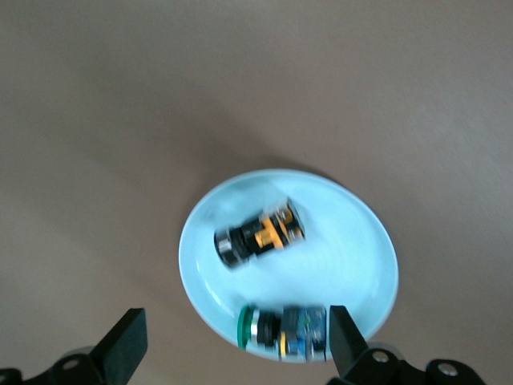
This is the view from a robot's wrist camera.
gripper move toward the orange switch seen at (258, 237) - right by 0.4 in, up by 1.0 in and forward by 2.8 in
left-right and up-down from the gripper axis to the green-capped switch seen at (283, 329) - right by 1.2 in and down by 2.4 in
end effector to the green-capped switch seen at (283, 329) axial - 3.9 in
